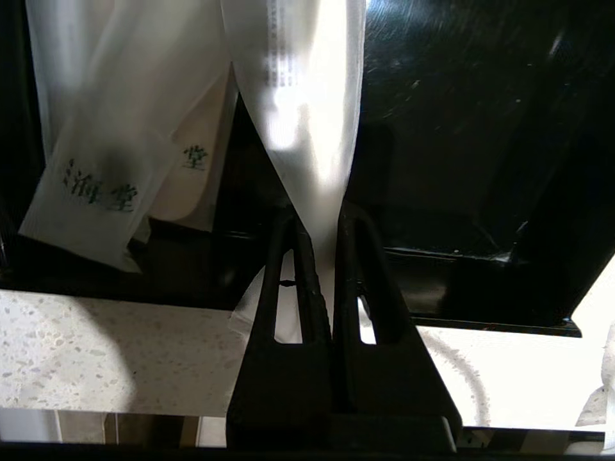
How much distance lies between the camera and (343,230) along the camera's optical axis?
0.12 metres

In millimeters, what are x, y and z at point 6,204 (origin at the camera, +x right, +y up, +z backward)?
(-90, 8, -119)

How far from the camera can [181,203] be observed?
0.512 feet

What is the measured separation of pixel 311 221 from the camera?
119mm

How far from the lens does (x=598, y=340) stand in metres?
0.23

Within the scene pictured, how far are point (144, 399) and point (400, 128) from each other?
19.0cm

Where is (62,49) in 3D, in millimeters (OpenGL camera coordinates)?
(-74, 54, -120)

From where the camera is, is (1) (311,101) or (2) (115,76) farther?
(2) (115,76)

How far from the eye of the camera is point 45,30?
0.12 meters

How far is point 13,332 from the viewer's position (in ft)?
0.63

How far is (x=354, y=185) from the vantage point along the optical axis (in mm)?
169

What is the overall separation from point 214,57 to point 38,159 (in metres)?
0.07

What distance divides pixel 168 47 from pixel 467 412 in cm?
25.0

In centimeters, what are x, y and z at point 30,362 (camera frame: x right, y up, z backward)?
(-14.0, -6.6, -20.0)

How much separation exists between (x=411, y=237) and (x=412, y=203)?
0.02m

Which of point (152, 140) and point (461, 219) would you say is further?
point (461, 219)

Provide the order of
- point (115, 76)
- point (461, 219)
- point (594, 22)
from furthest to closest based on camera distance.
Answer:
point (461, 219), point (594, 22), point (115, 76)

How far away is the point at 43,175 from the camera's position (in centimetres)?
12.6

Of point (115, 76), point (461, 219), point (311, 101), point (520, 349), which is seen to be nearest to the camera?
point (311, 101)

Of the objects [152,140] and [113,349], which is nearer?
[152,140]

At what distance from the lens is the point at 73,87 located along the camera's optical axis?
0.412ft

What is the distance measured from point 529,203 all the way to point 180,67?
0.486 feet

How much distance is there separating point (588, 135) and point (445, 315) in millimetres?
86
